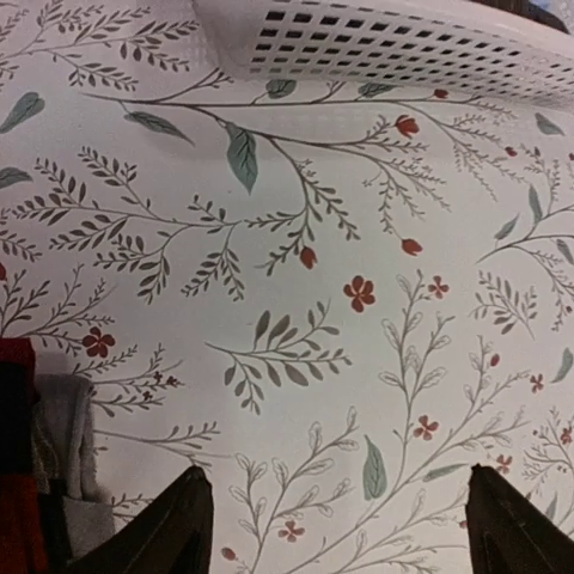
1. Q: in the gripper's own frame, how should the end effector translate to align with the basket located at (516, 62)?
9.1 cm to the right, 11.3 cm up
2. Along the tool's pointing axis, how far past the tip is the basket?
~14.7 cm
